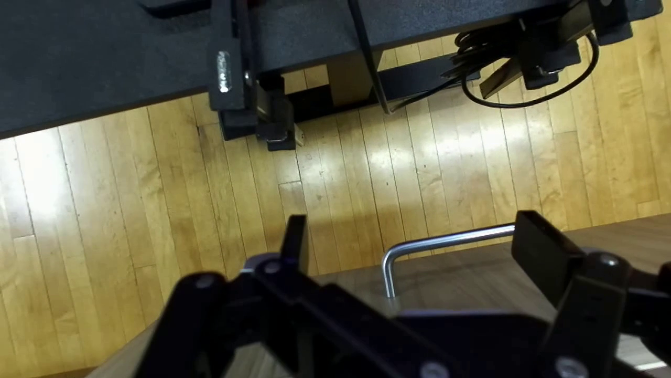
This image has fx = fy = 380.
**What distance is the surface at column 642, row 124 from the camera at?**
Roughly 38.0 inches.

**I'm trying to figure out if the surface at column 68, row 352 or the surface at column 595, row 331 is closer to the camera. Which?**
The surface at column 595, row 331.

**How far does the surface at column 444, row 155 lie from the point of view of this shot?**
Roughly 38.5 inches.

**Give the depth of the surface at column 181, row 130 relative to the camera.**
Roughly 38.5 inches.

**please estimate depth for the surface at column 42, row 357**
Roughly 39.4 inches.

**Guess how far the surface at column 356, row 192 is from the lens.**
Roughly 38.8 inches.

